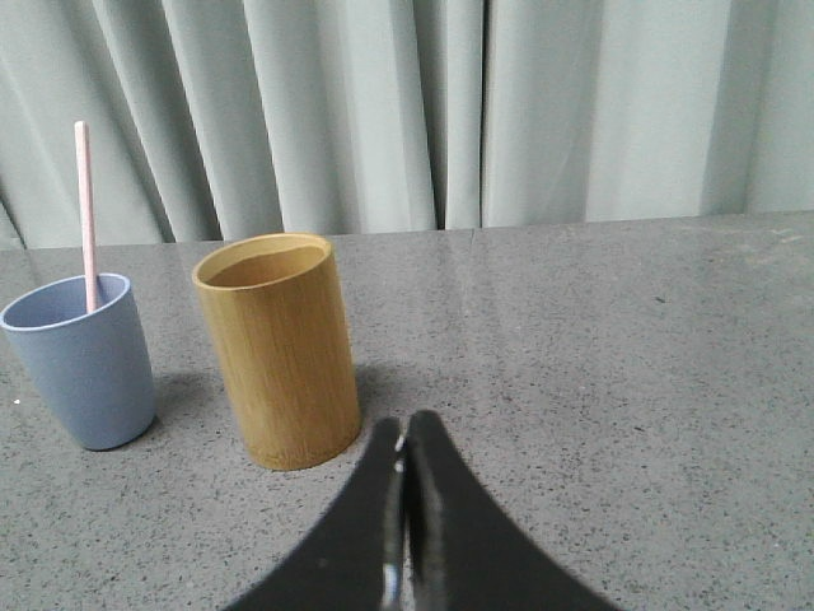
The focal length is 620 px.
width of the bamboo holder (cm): 7.6
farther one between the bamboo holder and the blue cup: blue cup
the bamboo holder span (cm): 14.6
